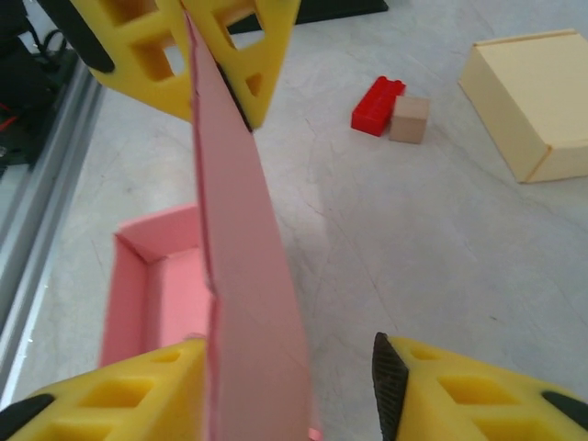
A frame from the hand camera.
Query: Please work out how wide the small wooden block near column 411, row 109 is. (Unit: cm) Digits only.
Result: 3.0
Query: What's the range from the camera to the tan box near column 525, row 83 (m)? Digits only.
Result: 0.317
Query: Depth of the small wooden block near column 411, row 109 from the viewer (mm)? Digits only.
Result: 324
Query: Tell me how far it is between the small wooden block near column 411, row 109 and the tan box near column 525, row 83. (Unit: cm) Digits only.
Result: 10.3
